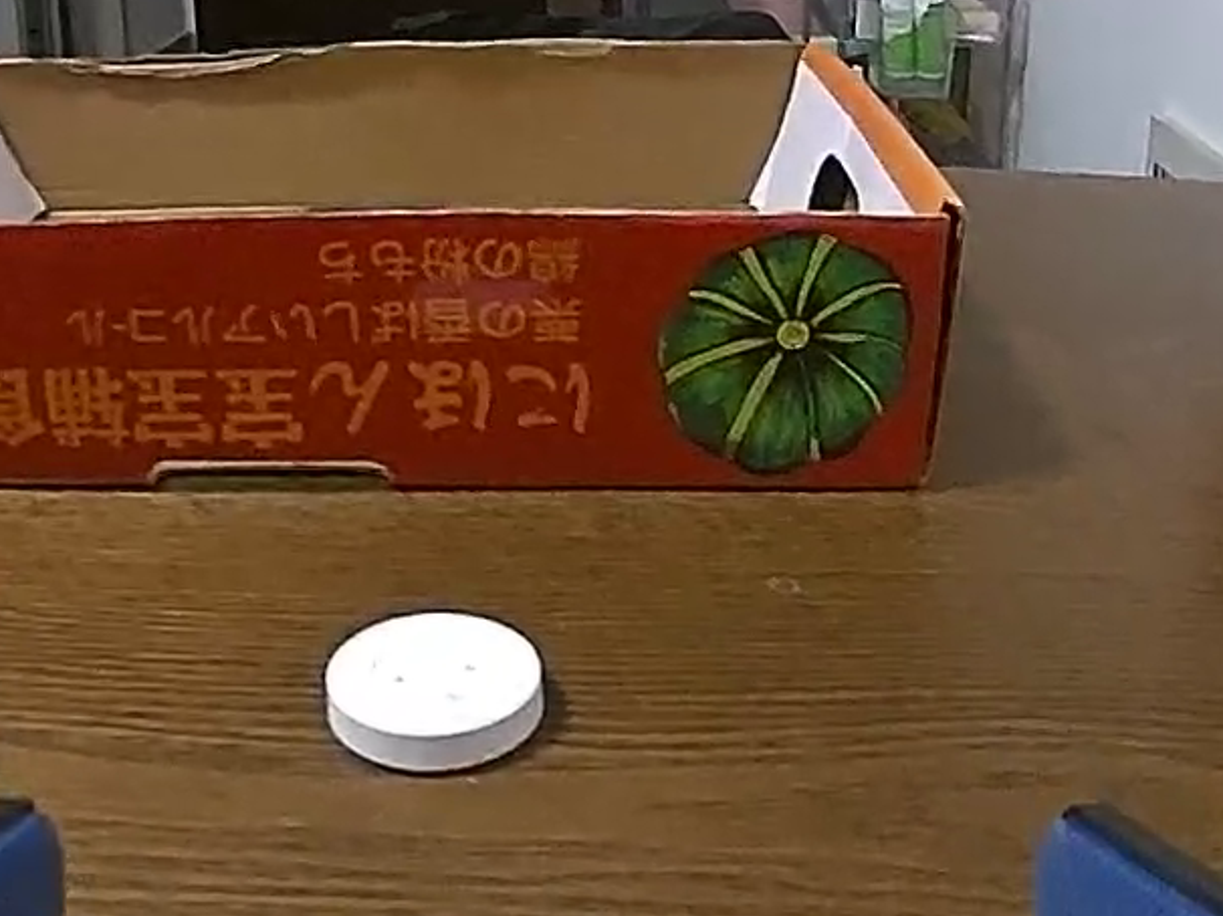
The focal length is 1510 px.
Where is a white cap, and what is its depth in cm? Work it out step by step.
Position in the image: (422, 695)
Edge pixels: (325, 693), (543, 693)
Size in the image = 543 − 325 = 218 px
Actual size ≈ 4.0 cm
Distance = focal length × actual size / size in the image = 1510 × 4.0 / 218 = 27.7 cm
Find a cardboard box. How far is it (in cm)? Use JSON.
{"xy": [432, 267], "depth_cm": 33.5}
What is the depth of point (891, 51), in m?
1.865
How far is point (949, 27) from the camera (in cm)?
185.5
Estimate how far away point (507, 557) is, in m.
0.335
